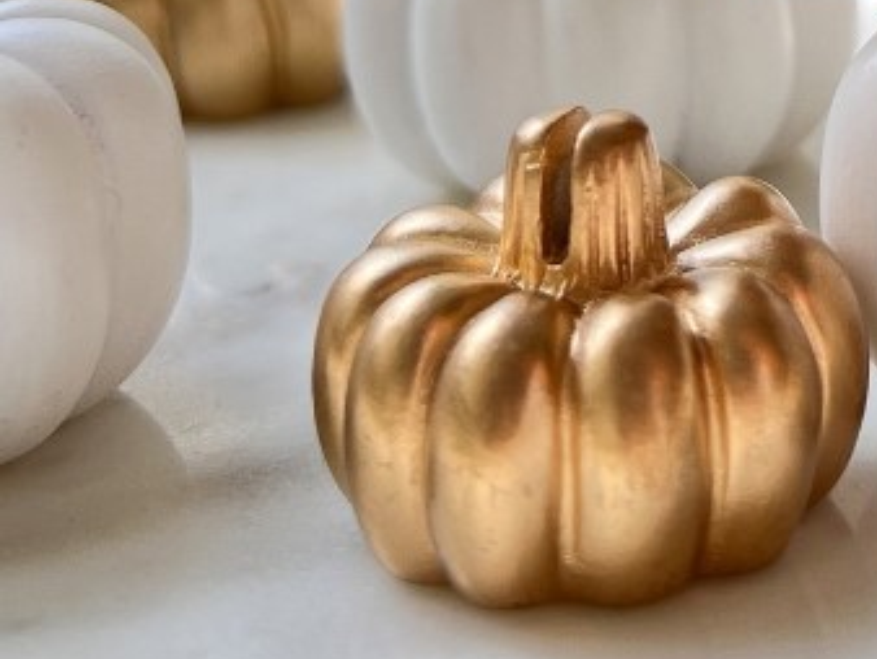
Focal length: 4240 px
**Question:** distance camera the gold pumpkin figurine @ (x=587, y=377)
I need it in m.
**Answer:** I'd estimate 0.367 m.

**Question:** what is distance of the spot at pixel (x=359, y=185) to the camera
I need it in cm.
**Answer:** Approximately 49.9 cm.

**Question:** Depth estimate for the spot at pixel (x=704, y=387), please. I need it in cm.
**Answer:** Roughly 37.1 cm from the viewpoint.

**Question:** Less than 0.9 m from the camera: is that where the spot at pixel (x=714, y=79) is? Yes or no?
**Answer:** yes

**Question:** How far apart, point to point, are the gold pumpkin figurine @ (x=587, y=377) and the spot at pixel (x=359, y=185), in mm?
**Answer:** Just about 138 mm.

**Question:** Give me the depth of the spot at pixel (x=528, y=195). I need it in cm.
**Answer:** The depth is 37.9 cm.

